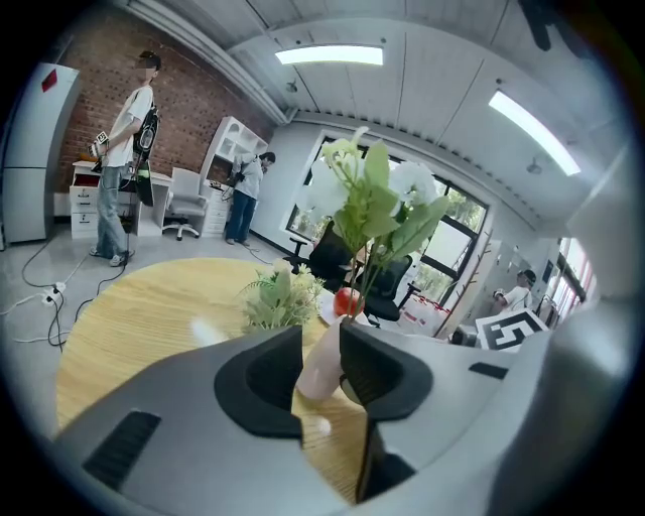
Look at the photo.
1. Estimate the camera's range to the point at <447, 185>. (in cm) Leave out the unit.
207.7
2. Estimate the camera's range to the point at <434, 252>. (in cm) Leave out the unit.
232.3
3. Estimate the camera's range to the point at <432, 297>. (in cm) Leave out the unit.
241.3
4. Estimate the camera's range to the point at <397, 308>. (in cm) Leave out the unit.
131.4
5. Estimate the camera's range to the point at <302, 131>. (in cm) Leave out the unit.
256.3
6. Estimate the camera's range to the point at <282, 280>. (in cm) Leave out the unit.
20.9
